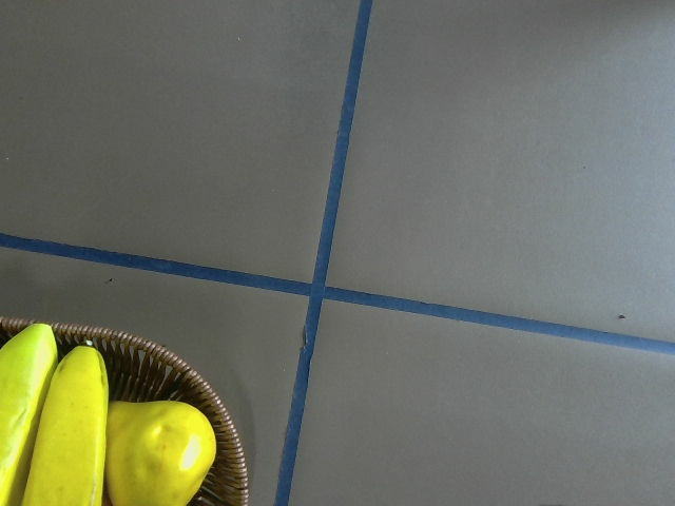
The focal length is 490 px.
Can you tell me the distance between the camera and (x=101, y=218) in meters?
0.376

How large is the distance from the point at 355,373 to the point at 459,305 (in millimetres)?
101

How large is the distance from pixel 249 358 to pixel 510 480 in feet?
0.766

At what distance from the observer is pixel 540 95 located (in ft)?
1.383

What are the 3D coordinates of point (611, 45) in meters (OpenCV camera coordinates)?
(0.242, -0.183, 0.432)

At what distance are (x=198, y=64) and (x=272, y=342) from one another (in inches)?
9.07

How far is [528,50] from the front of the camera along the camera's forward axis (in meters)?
0.424

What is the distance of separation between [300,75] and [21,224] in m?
0.245

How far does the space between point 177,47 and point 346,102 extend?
0.143 m

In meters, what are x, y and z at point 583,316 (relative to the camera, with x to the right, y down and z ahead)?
(0.206, 0.055, 0.411)

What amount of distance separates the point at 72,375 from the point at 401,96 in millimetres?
318

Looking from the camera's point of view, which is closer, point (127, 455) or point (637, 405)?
point (127, 455)

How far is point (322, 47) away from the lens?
40.5cm

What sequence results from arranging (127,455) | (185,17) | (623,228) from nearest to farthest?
1. (127,455)
2. (185,17)
3. (623,228)

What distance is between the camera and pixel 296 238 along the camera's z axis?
0.391 m

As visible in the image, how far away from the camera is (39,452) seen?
0.273 meters

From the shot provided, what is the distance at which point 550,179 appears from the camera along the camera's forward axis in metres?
0.417

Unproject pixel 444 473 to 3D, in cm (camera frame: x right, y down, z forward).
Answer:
(8.5, 17.8, 39.0)

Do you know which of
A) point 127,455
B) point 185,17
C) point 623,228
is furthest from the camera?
point 623,228

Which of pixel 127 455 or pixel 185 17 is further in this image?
pixel 185 17

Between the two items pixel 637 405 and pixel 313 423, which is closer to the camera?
pixel 313 423

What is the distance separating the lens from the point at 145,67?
38.9cm

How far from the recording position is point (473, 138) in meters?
0.412
